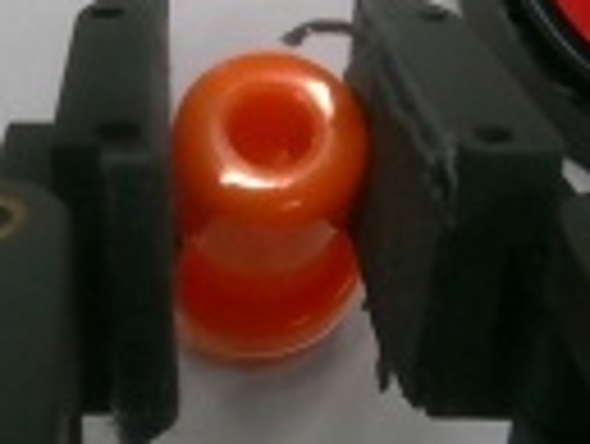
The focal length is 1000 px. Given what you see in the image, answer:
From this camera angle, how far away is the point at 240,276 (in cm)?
10.4

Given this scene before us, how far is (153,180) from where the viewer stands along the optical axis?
0.08 m

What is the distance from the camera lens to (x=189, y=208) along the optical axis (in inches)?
3.94

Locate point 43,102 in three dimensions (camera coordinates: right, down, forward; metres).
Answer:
(-0.033, -0.016, 0.128)

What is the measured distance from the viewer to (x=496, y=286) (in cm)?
8.7

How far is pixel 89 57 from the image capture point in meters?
0.09

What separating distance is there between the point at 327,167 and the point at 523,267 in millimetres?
24

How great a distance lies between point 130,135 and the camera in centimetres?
8.2

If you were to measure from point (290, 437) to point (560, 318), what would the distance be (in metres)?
0.04

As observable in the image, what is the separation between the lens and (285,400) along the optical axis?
0.12m

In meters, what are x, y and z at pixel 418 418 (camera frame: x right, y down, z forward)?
(0.014, 0.022, 0.118)

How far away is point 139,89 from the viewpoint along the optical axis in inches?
3.47

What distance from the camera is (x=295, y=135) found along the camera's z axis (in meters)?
0.10

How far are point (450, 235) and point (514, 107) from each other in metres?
0.01

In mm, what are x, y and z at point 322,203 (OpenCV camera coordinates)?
(2, -2, 101)

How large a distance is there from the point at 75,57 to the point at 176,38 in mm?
41
